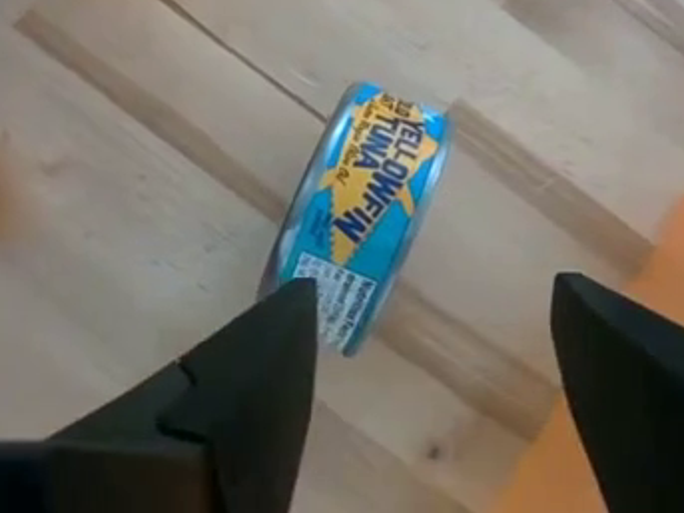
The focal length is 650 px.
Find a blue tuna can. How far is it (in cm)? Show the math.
Location: (359, 216)
Endpoints: (297, 191), (411, 240)
Size in the image = sqrt((411 - 297)^2 + (240 - 191)^2) = 124 px
Real size: about 3.3 cm
Distance from the camera = focal length * real size / size in the image = 650 * 3.3 / 124 = 17.3 cm
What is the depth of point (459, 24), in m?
0.276
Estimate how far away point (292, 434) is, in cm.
8.8
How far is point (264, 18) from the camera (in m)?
0.263
